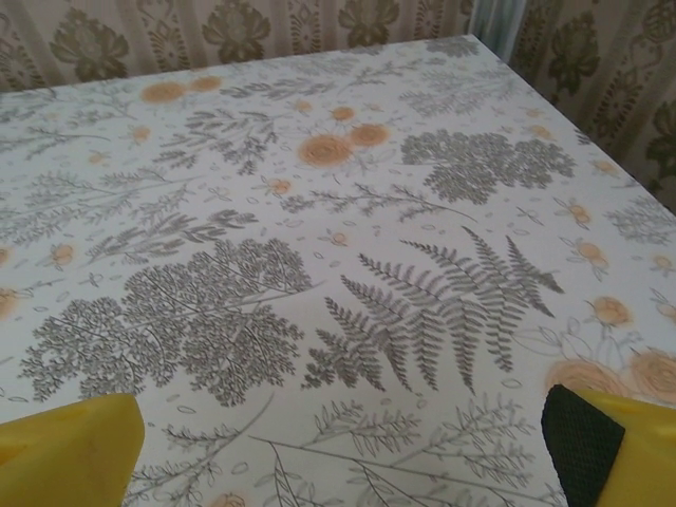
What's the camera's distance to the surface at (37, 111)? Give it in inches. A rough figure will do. 14in
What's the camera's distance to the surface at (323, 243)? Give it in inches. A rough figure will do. 10in
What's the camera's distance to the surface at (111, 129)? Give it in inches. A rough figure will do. 14in
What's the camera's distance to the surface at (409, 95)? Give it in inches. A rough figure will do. 15in
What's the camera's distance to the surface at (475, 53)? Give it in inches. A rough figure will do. 17in
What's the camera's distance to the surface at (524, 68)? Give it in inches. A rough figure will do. 18in
